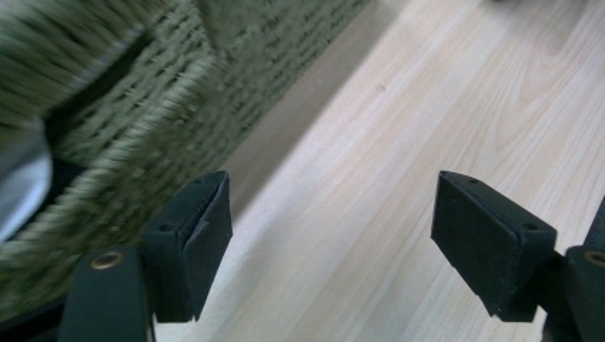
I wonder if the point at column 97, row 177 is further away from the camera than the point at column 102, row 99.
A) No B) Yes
A
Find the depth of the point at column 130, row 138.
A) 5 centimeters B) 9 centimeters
B
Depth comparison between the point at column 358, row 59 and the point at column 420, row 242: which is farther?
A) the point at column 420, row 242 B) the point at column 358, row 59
B
